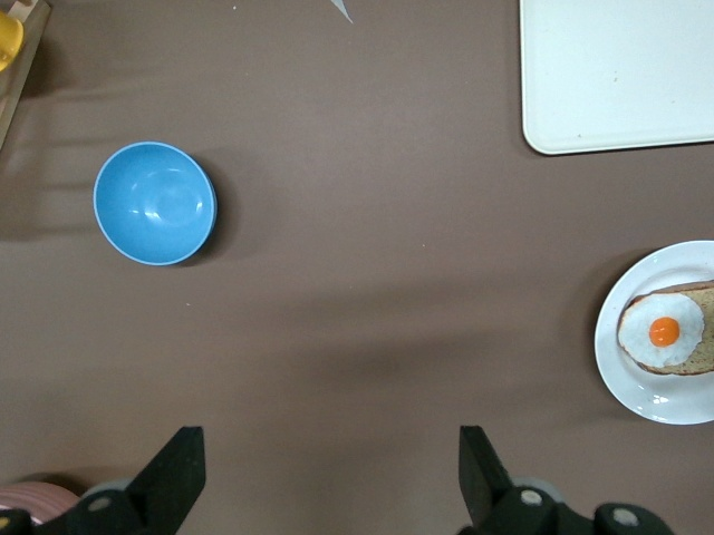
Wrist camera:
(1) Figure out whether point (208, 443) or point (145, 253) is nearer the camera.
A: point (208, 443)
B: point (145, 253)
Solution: B
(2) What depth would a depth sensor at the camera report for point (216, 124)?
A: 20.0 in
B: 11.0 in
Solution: A
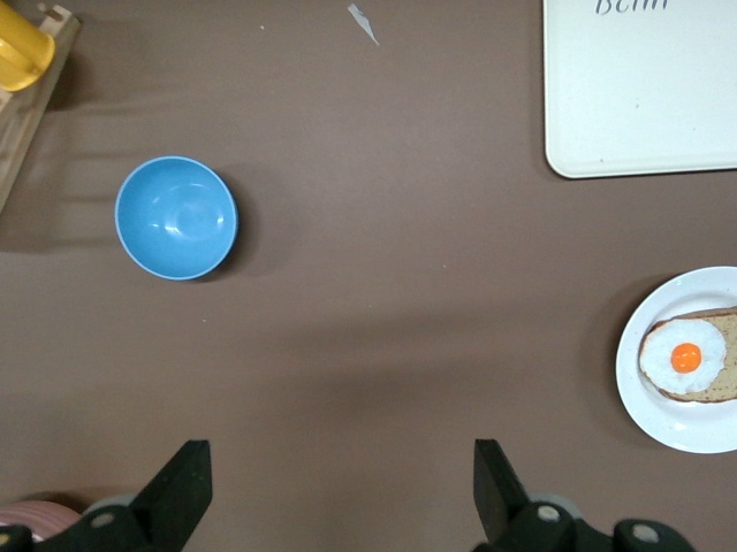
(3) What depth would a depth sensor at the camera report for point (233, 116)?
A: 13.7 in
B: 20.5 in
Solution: B
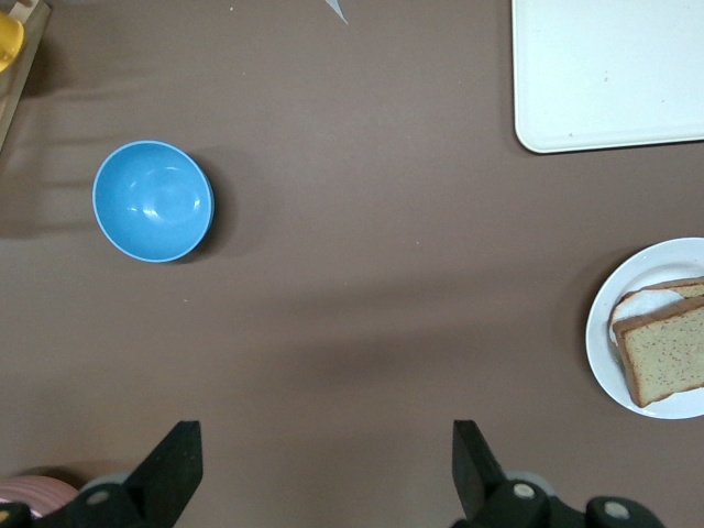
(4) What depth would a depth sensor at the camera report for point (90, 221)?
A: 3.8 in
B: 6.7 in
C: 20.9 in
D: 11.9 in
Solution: C
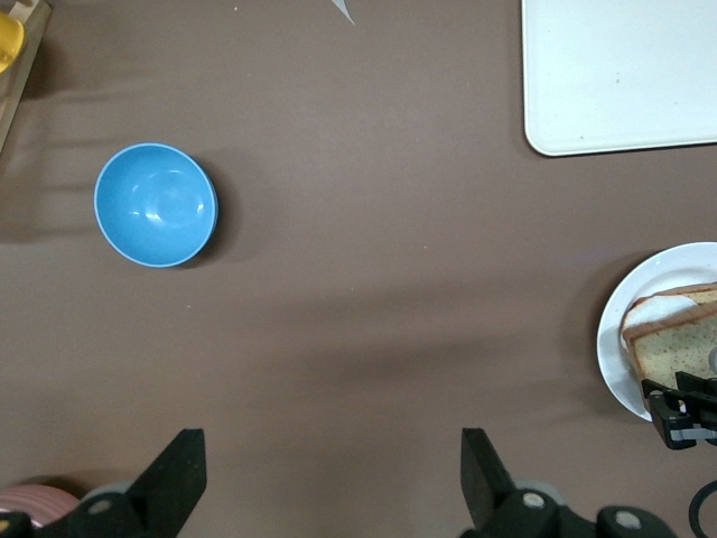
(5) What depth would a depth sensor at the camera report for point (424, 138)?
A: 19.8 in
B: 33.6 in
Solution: A
